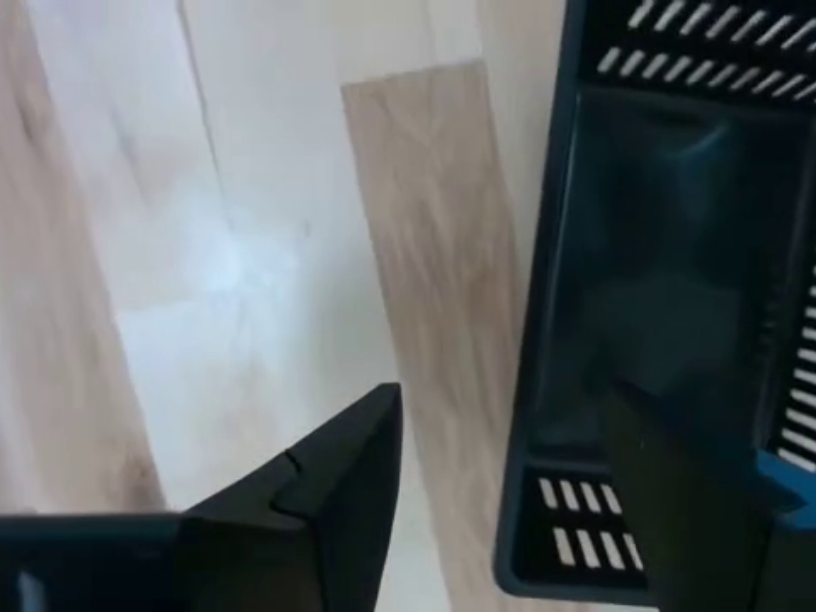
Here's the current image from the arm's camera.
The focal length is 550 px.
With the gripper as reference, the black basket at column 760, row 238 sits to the right.
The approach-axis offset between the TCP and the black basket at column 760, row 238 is 8.6 centimeters.
